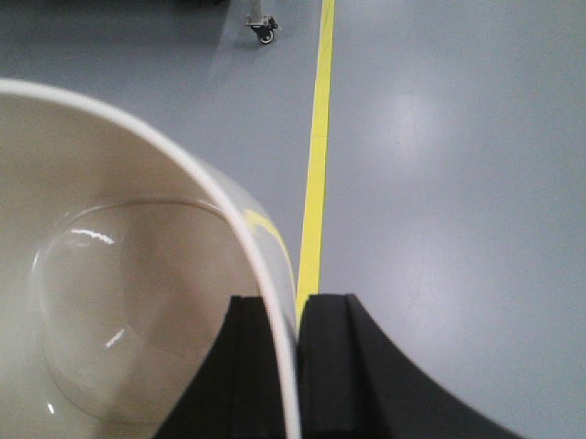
- Guess how far the surface at (122, 241) is from the lens.
[A] 9 centimetres
[B] 19 centimetres
- B
- Is the surface at (294, 55) located more distant from the camera compared to the surface at (119, 252)?
[A] No
[B] Yes
- B
- Tell me how far into the scene the surface at (29, 335) sits, measured from the camera.
[A] 18 centimetres
[B] 11 centimetres
[C] 32 centimetres
- A
- Distance, the surface at (276, 327) to the surface at (29, 335)?
[A] 14 centimetres
[B] 37 centimetres
[C] 23 centimetres
[D] 8 centimetres
- A
- Compared to the surface at (129, 283), how much farther from the lens is the surface at (373, 273)?
[A] 536 centimetres
[B] 98 centimetres
[C] 173 centimetres
[D] 304 centimetres
- B
- the depth at the surface at (276, 327)?
[A] 10 centimetres
[B] 17 centimetres
[C] 29 centimetres
[D] 51 centimetres
- A
- Using depth, how far is the surface at (294, 55) from the surface at (119, 252)?
[A] 77 centimetres
[B] 372 centimetres
[C] 170 centimetres
[D] 818 centimetres
- C
